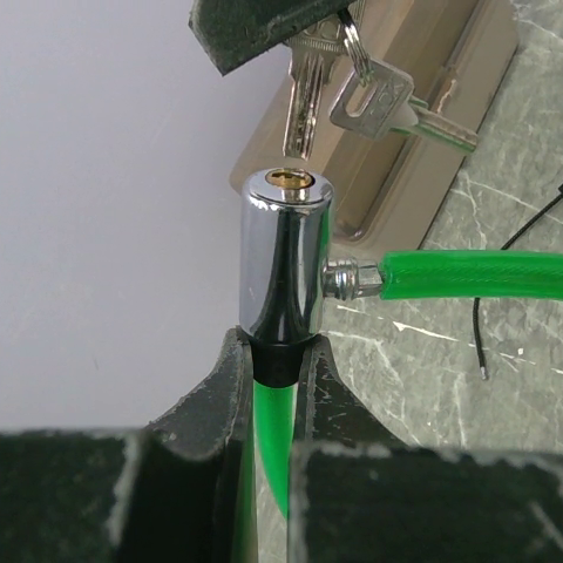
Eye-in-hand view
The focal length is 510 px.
the chrome cylinder at (284, 192)_width (millimeters) ... 20
est. length of the chrome cylinder at (284, 192) (millimeters) ... 43
